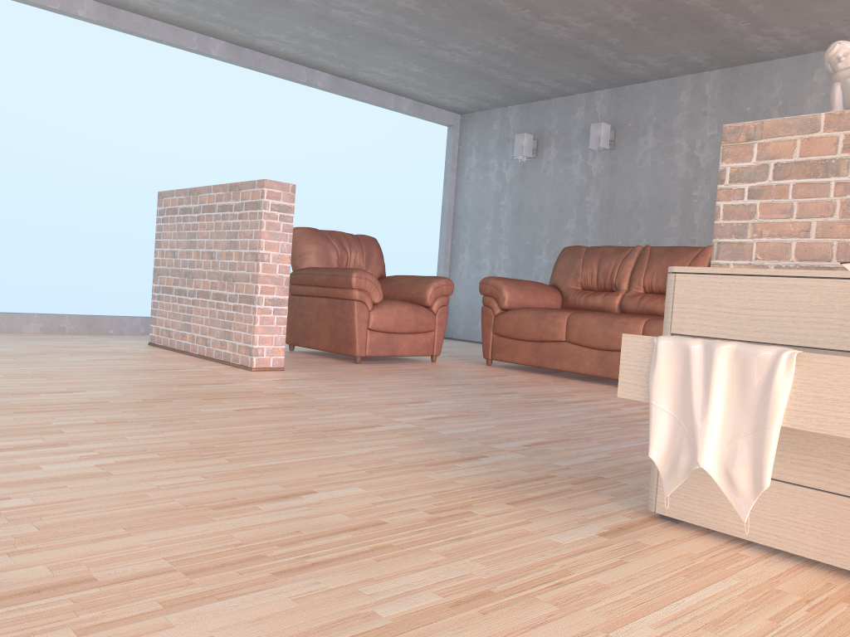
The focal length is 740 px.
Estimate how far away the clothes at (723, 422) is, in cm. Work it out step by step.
Edge pixels: (745, 342), (745, 533)
Physical size ≈ 38.0 cm
Size in the image = 533 - 342 = 191 px
Depth = focal length × physical size / size in the image = 740 × 38.0 / 191 = 147.2 cm
